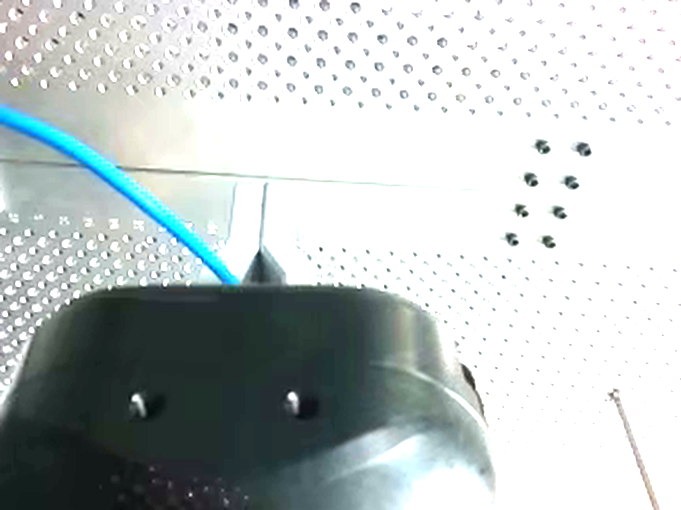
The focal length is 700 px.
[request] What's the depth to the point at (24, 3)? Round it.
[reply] Roughly 17 inches.
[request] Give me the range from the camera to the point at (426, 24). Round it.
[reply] Roughly 18 inches.
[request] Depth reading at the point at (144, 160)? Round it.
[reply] Roughly 21 inches.
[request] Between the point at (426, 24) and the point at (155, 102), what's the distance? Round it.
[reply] Roughly 8 inches.
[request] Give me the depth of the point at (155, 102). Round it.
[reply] Roughly 19 inches.
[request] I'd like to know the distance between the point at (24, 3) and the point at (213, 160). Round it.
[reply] Roughly 6 inches.
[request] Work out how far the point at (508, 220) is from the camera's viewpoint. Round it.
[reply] Roughly 22 inches.
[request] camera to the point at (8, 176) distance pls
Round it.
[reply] Roughly 21 inches.
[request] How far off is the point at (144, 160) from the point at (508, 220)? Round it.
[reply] Roughly 11 inches.
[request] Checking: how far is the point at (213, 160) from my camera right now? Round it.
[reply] Roughly 21 inches.
